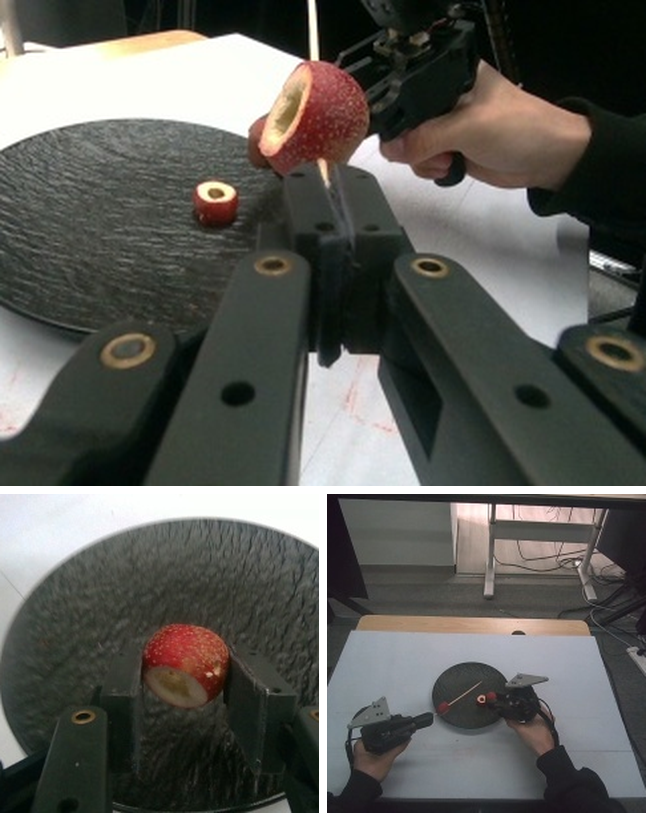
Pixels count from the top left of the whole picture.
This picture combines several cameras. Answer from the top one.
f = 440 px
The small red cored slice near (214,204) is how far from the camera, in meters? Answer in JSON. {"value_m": 0.266}
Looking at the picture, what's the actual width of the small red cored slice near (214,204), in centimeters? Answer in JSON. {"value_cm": 2.6}
